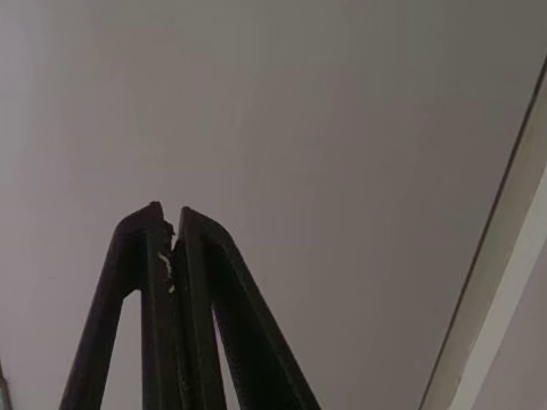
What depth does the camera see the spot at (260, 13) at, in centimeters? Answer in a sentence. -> From where the picture was taken, the spot at (260, 13) is about 61 centimeters away.
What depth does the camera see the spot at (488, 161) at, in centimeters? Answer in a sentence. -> From where the picture was taken, the spot at (488, 161) is about 71 centimeters away.
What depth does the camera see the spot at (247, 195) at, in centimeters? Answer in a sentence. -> From where the picture was taken, the spot at (247, 195) is about 71 centimeters away.
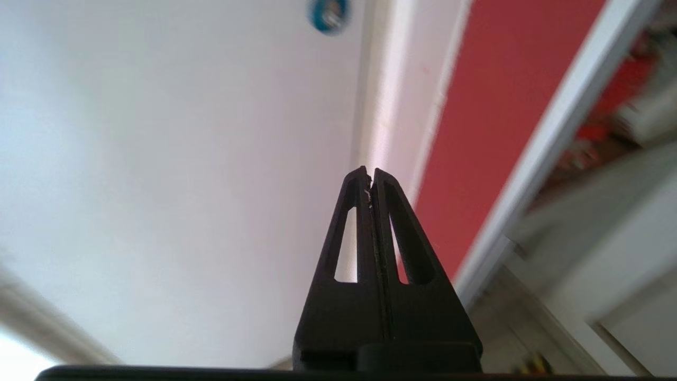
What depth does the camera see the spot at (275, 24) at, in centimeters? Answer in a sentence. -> From where the picture was taken, the spot at (275, 24) is about 38 centimeters away.
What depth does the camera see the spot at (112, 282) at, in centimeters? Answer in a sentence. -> From where the picture was taken, the spot at (112, 282) is about 50 centimeters away.
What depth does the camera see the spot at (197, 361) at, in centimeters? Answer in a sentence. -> From where the picture was taken, the spot at (197, 361) is about 76 centimeters away.
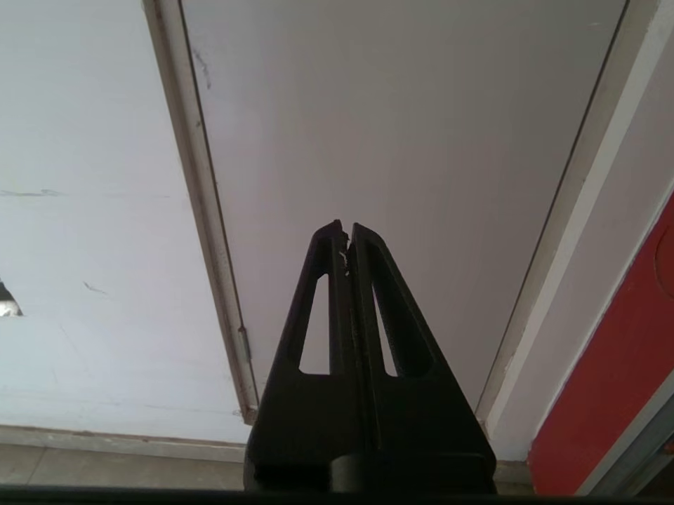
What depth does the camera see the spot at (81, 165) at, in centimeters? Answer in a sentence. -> From where the picture was taken, the spot at (81, 165) is about 62 centimeters away.
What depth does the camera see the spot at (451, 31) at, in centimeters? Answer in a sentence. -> From where the picture was taken, the spot at (451, 31) is about 54 centimeters away.
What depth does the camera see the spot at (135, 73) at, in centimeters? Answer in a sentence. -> From where the picture was taken, the spot at (135, 73) is about 54 centimeters away.
